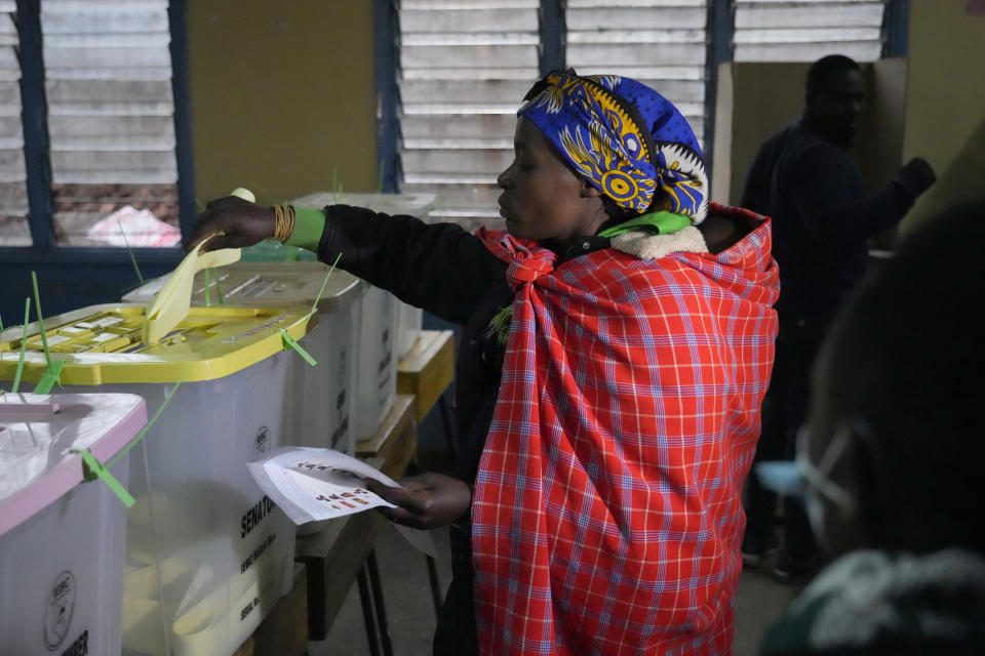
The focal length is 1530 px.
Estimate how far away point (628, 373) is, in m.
2.379
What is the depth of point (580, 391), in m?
2.396
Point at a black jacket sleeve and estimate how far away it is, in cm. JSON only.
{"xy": [412, 258], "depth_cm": 269.0}
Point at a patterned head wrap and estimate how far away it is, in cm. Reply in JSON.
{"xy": [622, 140], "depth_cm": 242.6}
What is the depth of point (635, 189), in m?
2.451
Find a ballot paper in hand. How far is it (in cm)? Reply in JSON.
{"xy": [324, 486], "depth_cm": 216.0}
